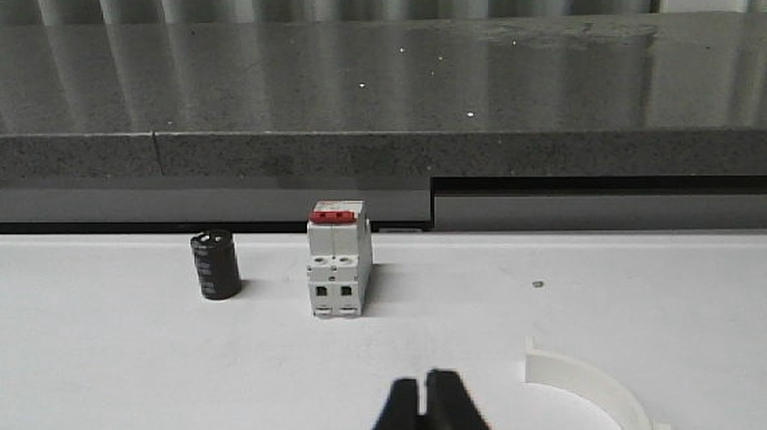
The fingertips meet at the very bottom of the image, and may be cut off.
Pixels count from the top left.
Which way should I jog the tool to line it up with the small dark cylinder at pixel (213, 248), left or right? Answer: left
gripper pushed 70 centimeters where it points... still short of the small dark cylinder at pixel (213, 248)? Return a boolean. Answer: false
